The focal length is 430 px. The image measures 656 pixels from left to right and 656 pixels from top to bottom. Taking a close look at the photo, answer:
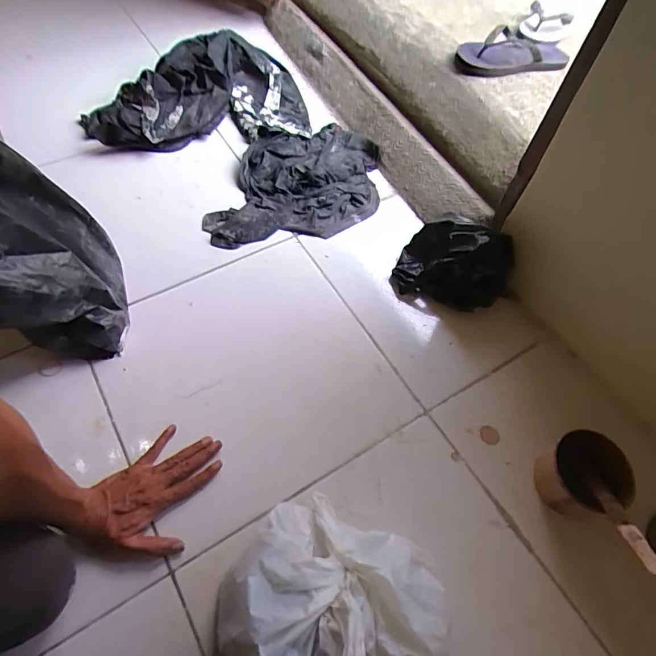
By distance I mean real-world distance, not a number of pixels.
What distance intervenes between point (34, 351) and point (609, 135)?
851mm

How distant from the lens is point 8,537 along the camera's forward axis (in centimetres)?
42.8

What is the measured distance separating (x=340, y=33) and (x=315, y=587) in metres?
1.097

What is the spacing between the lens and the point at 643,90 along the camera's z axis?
0.496 metres

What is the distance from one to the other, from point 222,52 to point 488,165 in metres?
0.615

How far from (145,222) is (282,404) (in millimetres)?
441

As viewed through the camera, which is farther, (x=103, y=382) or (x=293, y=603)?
(x=103, y=382)

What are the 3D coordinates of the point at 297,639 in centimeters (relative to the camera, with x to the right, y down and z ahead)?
(-2.9, 28.7, 40.2)

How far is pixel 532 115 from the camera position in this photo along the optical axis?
0.793 meters

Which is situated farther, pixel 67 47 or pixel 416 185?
pixel 67 47

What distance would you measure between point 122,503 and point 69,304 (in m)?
0.271

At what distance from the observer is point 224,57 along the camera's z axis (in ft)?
3.055

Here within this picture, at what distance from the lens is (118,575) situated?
522 mm

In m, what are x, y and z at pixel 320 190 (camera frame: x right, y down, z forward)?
(-0.015, -0.265, 0.836)

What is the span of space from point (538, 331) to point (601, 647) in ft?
1.413

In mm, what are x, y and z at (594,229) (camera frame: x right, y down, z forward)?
(401, -147, 653)

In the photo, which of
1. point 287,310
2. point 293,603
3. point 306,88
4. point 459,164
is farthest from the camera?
point 306,88

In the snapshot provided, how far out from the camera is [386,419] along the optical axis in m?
0.641

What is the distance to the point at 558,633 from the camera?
1.701 feet

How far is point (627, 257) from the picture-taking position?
63.5 cm

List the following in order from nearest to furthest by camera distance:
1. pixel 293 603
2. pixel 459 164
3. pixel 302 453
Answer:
pixel 293 603
pixel 302 453
pixel 459 164

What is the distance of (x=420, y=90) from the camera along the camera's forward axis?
92.5cm

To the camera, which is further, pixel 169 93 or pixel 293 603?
pixel 169 93
